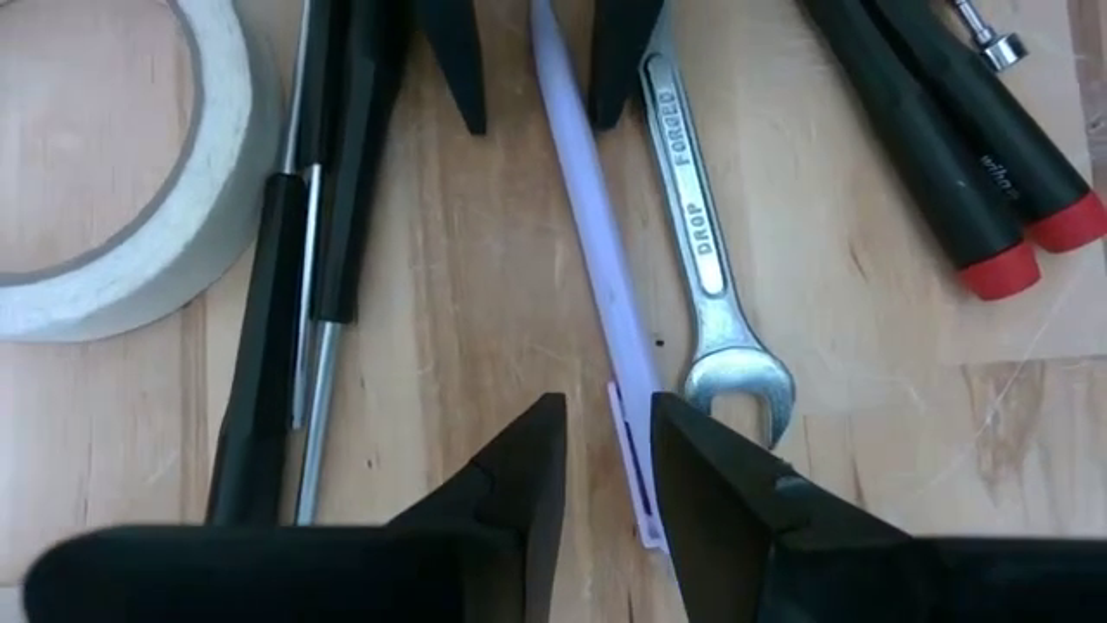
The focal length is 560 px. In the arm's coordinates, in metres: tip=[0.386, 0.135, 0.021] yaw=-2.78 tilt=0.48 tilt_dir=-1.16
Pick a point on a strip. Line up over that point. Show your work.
Strip: at (601, 260)
Where the gripper would land: (603, 405)
Gap right in the image ≈ 0.000 m
Gap up in the image ≈ 0.033 m
Image right, in the arm's axes = (cos(yaw), sin(yaw)) = (cos(-2.78), sin(-2.78)) = (-0.935, -0.354)
Image up, in the arm's axes = (-sin(yaw), cos(yaw)) = (0.354, -0.935)
Move = gap right × image right + gap up × image up = 0.000 × (-0.935, -0.354) + 0.033 × (0.354, -0.935) = (0.012, -0.031) m
Goal = tip + move = (0.386, 0.135) + (0.012, -0.031) = (0.398, 0.104) m
Distance to move = √(0.012² + (-0.031)²) = 0.033 m
Already lined up (within 0.02 m)? 0.033 ≥ 0.02, so no
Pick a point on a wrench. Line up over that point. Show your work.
Wrench: at (703, 206)
Where the gripper would land: (603, 405)
Gap right in the image ≈ 0.024 m
Gap up in the image ≈ 0.047 m
Image right, in the arm's axes = (cos(yaw), sin(yaw)) = (cos(-2.78), sin(-2.78)) = (-0.935, -0.354)
Image up, in the arm's axes = (-sin(yaw), cos(yaw)) = (0.354, -0.935)
Move = gap right × image right + gap up × image up = 0.024 × (-0.935, -0.354) + 0.047 × (0.354, -0.935) = (-0.006, -0.052) m
Goal = tip + move = (0.386, 0.135) + (-0.006, -0.052) = (0.380, 0.083) m
Distance to move = √((-0.006)² + (-0.052)²) = 0.052 m
Already lined up (within 0.02 m)? 0.052 ≥ 0.02, so no
